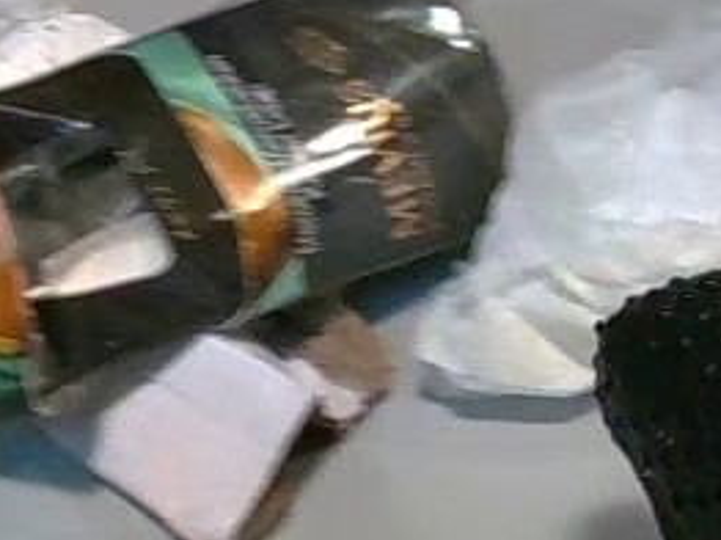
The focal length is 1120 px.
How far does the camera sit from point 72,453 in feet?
0.52

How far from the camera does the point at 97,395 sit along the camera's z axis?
0.519 feet

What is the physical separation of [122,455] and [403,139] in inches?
2.48

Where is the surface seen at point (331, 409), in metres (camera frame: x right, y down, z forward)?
(-0.005, 0.020, 0.161)

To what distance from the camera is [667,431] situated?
95 mm

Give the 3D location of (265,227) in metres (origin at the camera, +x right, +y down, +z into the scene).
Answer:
(-0.014, -0.006, 0.158)

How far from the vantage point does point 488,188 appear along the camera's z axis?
17.8 cm

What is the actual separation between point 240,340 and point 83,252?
0.03 metres

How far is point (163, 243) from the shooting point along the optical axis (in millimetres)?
152

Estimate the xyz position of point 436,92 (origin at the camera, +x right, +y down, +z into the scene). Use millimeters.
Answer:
(11, -27, 176)

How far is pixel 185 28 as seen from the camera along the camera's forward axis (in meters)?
0.17

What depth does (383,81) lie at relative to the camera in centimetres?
17.3

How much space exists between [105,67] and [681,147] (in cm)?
8.1

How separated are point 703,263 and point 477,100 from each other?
0.04 meters

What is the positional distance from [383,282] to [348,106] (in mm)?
32

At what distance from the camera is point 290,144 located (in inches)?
6.39

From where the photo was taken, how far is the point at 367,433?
0.16m

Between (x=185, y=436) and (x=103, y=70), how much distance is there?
5.5 cm
